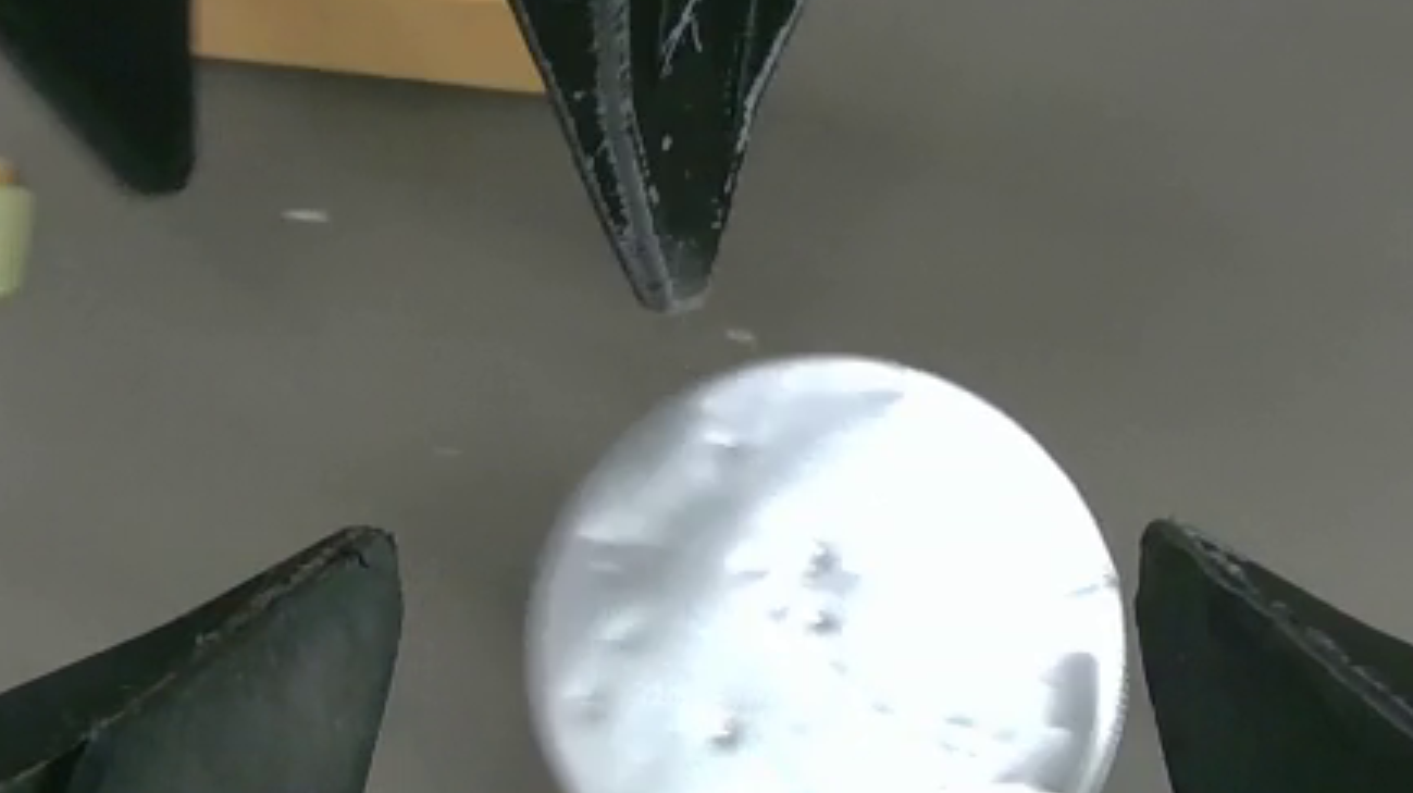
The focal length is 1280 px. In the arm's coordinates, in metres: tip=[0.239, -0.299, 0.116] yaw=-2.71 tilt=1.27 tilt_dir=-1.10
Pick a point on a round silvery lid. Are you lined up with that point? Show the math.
Round silvery lid: at (827, 660)
Going straight down, the gripper lands at: (798, 616)
Error right in the picture ≈ 0.004 m
Error up in the picture ≈ -0.006 m
Picture right, in the arm's axes = (cos(yaw), sin(yaw)) = (cos(-2.71), sin(-2.71)) = (-0.908, -0.418)
Picture up, in the arm's axes = (-sin(yaw), cos(yaw)) = (0.418, -0.908)
Move = error right · picture right + error up · picture up = 0.004 · (-0.908, -0.418) + (-0.006) · (0.418, -0.908) = (-0.006, 0.004) m
New position = tip + move = (0.239, -0.299) + (-0.006, 0.004) = (0.233, -0.295) m
Distance to move = √((-0.006)² + 0.004²) = 0.007 m
Lined up (within 0.02 m)? 0.007 < 0.02, so yes
